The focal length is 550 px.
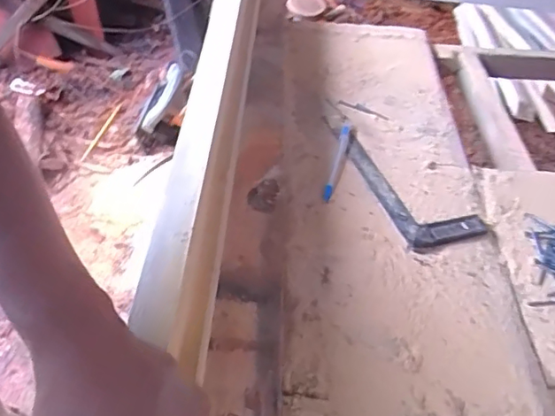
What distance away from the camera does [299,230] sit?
60.1 centimetres

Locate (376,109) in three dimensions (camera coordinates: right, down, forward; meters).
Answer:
(0.143, -0.142, 0.784)

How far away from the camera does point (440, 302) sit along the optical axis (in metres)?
0.558

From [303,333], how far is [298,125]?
341 mm

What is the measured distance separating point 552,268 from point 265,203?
1.076ft

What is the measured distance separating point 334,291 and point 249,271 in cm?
9.4

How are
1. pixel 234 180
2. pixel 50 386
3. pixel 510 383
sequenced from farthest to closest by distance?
pixel 234 180 > pixel 510 383 > pixel 50 386

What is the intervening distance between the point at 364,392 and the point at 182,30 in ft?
6.255

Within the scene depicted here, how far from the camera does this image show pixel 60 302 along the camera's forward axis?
1.074 feet

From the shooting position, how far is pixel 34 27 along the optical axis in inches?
84.83

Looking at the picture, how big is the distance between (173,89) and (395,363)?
1.592m

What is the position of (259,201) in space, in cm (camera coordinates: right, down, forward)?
(-1.9, -0.7, 59.3)

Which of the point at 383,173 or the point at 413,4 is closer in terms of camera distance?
the point at 383,173

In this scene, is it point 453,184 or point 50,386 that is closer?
point 50,386

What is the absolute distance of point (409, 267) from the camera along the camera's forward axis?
582 mm

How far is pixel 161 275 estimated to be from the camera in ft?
1.371

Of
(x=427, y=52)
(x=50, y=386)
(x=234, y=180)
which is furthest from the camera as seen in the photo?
(x=427, y=52)

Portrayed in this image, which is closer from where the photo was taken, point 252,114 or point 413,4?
point 252,114

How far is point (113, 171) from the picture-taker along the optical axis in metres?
1.888

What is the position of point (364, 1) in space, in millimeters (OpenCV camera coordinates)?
(443, -1054, 2770)

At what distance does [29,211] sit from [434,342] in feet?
1.240

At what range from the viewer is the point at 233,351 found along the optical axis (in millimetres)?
468

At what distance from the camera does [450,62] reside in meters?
0.950
